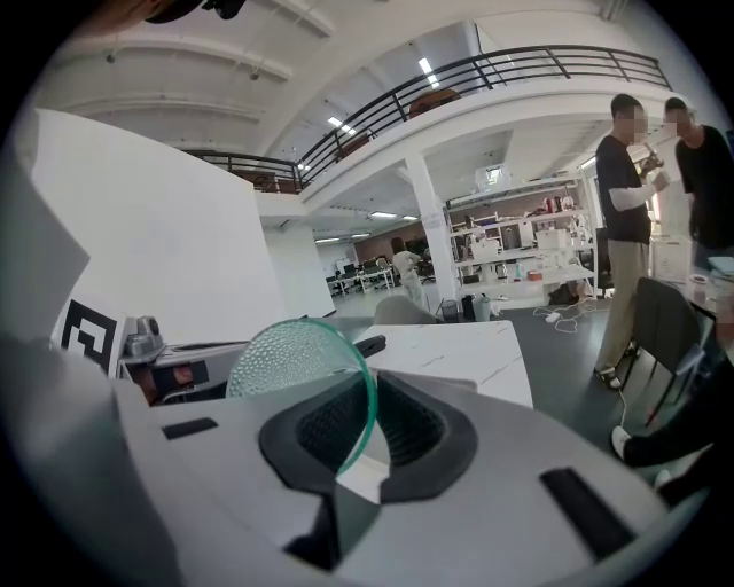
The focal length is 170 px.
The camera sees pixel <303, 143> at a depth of 4.61 m.
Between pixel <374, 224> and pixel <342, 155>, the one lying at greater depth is pixel <374, 224>.
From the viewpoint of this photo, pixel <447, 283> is 2.28 m away.
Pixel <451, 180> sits 3.63 m from the camera.
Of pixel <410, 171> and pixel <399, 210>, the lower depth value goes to pixel <410, 171>.
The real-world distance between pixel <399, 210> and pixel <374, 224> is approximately 1.11 m.
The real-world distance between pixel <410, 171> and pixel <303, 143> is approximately 5.03 m.
